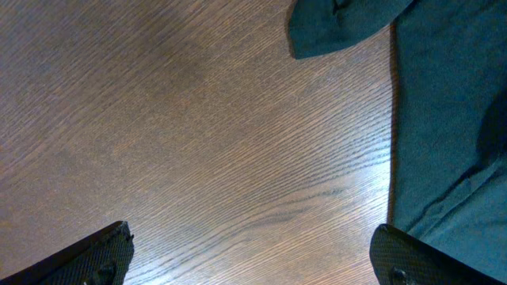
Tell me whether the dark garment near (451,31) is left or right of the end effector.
right

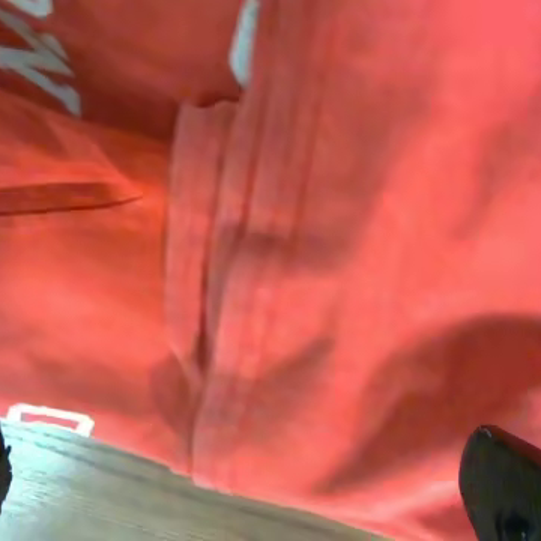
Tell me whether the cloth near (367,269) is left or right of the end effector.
right

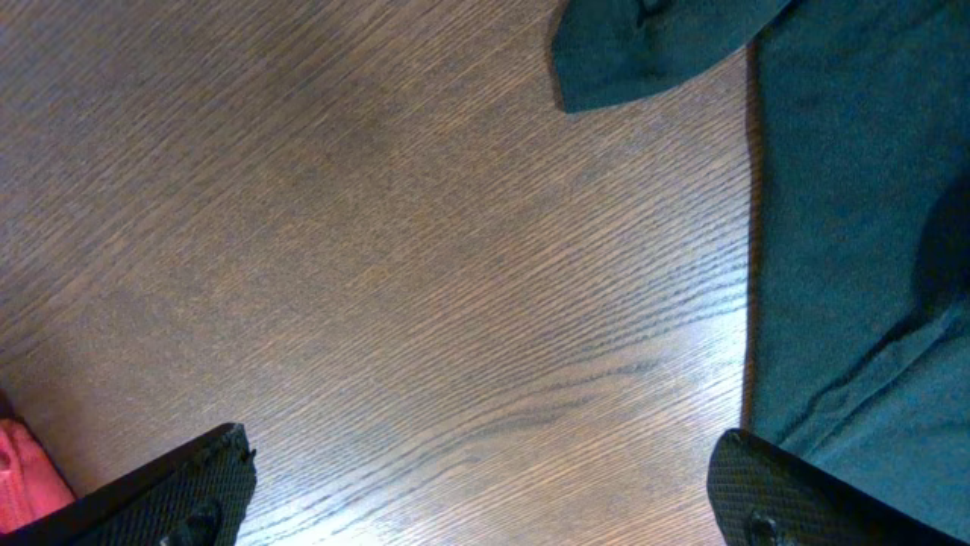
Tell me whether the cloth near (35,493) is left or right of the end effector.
left

